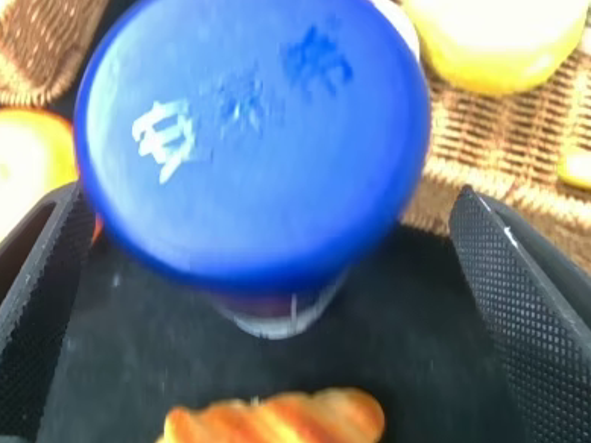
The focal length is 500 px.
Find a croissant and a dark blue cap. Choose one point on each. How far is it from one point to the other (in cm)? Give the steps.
Croissant: at (269, 439), depth ≈ 18.8 cm
Dark blue cap: at (254, 119), depth ≈ 8.8 cm
Gap in the image plane ≈ 10.2 cm
Depth gap = 18.8 - 8.8 = 10.0 cm
Straight-line distance = sqrt(gap in the image plane^2 + depth gap^2) = sqrt(10.2^2 + 10.0^2) = 14.3 cm
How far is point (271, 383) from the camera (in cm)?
22.2
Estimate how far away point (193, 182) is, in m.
0.087
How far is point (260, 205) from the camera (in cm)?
8.4
